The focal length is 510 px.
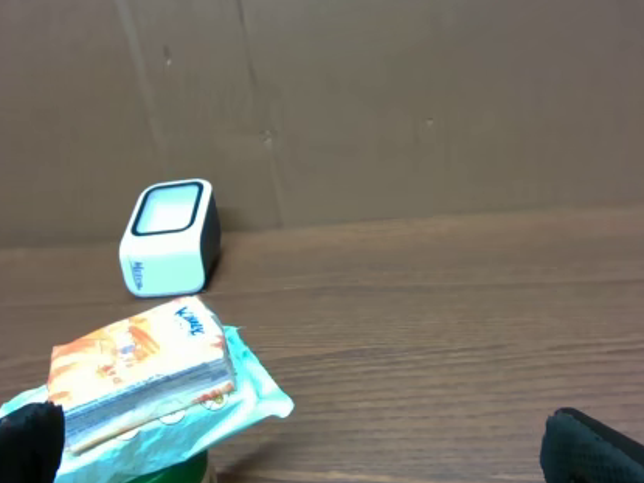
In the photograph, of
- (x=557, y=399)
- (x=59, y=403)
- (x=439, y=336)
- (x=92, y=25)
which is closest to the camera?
(x=59, y=403)

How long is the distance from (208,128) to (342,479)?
44.1 centimetres

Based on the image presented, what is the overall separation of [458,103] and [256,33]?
0.231 meters

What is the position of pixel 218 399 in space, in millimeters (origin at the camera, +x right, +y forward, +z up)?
(-45, 215, -68)

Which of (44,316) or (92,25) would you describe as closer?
(44,316)

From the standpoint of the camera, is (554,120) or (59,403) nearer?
(59,403)

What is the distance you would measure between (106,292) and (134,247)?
86 millimetres

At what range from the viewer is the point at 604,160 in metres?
0.546

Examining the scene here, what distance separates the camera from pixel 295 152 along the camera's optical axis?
60.1cm

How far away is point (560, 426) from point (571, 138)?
1.720 ft

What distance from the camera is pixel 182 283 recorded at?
516 mm

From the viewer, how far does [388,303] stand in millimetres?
455

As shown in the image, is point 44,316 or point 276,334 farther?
point 44,316

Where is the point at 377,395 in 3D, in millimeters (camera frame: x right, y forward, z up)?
(39, 354, -108)

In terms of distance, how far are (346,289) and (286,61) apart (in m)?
0.262

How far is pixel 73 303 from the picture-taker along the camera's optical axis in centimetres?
54.5

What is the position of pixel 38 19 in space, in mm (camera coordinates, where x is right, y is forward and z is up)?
(-334, 579, 261)

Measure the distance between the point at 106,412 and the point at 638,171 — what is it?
1.857 feet

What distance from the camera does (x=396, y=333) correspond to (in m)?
0.416

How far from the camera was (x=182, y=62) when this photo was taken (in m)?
0.574

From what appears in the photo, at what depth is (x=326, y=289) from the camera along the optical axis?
49.3 centimetres

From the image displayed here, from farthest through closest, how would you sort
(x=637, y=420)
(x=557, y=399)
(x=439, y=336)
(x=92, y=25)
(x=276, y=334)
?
(x=92, y=25) → (x=276, y=334) → (x=439, y=336) → (x=557, y=399) → (x=637, y=420)

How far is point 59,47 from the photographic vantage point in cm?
58.9
